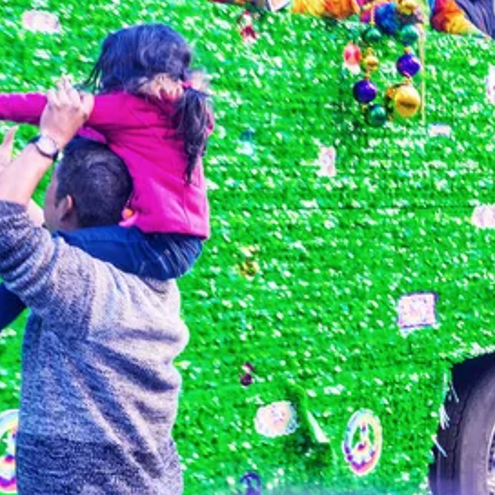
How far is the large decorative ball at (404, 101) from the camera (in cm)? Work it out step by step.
Endpoints: (406, 83), (406, 118)
Real size ≈ 15.2 cm
Apparent size = 118 − 83 = 35 px
Focal length ≈ 1140 px
Depth = focal length × real size / apparent size = 1140 × 15.2 / 35 = 495.1 cm
